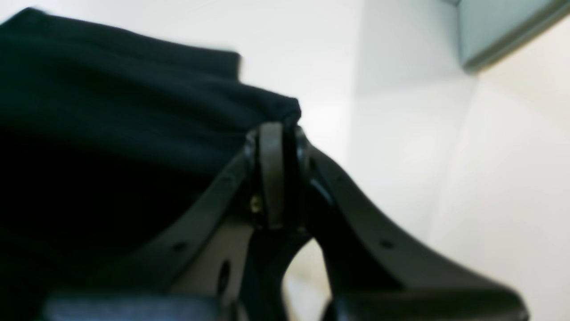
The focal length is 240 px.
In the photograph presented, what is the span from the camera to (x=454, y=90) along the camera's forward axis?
0.272m

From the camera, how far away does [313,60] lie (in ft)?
0.773

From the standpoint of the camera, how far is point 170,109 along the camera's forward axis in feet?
0.568

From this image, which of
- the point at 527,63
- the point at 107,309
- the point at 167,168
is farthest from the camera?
the point at 527,63

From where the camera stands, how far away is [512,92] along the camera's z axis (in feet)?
0.971

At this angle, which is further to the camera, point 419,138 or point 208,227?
point 419,138

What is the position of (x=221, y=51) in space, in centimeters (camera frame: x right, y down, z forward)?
(-5.5, -9.2, 20.5)

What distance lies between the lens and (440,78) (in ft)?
0.889

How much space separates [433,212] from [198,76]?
0.760ft

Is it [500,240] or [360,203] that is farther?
[500,240]

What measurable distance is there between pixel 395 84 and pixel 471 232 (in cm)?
15.9

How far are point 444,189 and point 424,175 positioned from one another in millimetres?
24

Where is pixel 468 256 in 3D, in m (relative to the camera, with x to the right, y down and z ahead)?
(0.164, 0.086, 0.218)

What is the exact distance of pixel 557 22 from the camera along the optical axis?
0.674 feet

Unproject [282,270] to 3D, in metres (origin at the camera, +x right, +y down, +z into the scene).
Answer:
(-0.003, 0.076, 0.168)

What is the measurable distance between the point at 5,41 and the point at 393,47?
33.2cm

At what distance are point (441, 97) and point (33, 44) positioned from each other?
0.357 metres

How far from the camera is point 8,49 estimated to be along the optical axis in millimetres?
163

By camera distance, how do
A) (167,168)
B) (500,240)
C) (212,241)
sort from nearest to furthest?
1. (212,241)
2. (167,168)
3. (500,240)

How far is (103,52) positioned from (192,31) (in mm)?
72

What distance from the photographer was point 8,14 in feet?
0.567

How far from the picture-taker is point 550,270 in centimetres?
23.7

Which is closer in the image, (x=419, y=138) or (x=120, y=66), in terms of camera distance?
(x=120, y=66)
